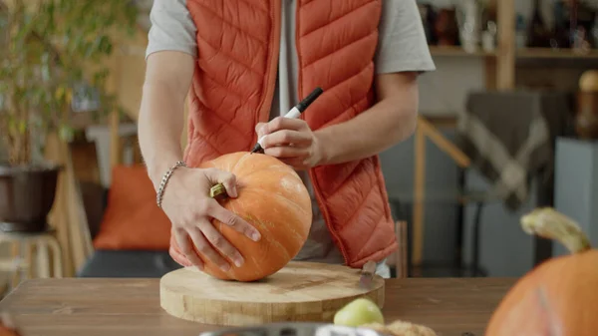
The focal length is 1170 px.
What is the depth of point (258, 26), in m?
2.222
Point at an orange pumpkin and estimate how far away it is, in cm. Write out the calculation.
Position in the image: (262, 211)
Edge pixels: (247, 280), (272, 157)
Size in pixels = √((272 - 247)² + (280 - 157)²) = 126 px
True size ≈ 20.7 cm
Distance from the camera = focal length × true size / size in pixels = 1170 × 20.7 / 126 = 192.2 cm
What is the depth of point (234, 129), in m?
2.237
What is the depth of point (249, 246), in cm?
190.0
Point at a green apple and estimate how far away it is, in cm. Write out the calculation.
Position in the image: (359, 313)
Edge pixels: (334, 316), (381, 311)
Size in pixels = √((381 - 334)² + (316 - 311)²) = 47 px
True size ≈ 6.4 cm
Distance from the camera = focal length × true size / size in pixels = 1170 × 6.4 / 47 = 159.3 cm
